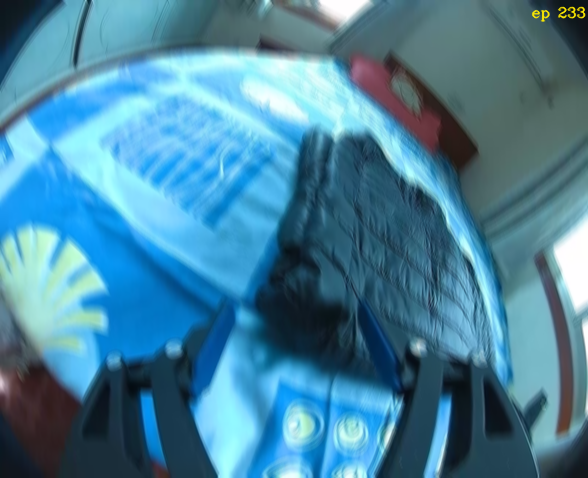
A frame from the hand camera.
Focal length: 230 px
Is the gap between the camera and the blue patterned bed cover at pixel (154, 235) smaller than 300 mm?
Yes.

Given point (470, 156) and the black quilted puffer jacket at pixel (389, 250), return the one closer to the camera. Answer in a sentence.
Of the two, point (470, 156) and the black quilted puffer jacket at pixel (389, 250), the one nearest the camera is the black quilted puffer jacket at pixel (389, 250).

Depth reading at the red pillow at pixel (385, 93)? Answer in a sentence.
The range from the camera to the red pillow at pixel (385, 93) is 1143 mm.

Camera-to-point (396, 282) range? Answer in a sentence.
In camera coordinates, point (396, 282) has a depth of 180 mm.

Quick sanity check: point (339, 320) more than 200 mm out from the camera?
No.

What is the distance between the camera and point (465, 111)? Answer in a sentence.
Point (465, 111) appears at a camera distance of 1272 mm.

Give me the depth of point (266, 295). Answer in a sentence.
From the viewpoint of this photo, point (266, 295) is 130 mm away.

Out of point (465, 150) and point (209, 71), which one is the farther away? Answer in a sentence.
Between point (465, 150) and point (209, 71), the more distant from the lens is point (465, 150).

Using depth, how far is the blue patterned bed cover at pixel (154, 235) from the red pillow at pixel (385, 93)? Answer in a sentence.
The straight-line distance between the blue patterned bed cover at pixel (154, 235) and the red pillow at pixel (385, 93) is 1569 mm.

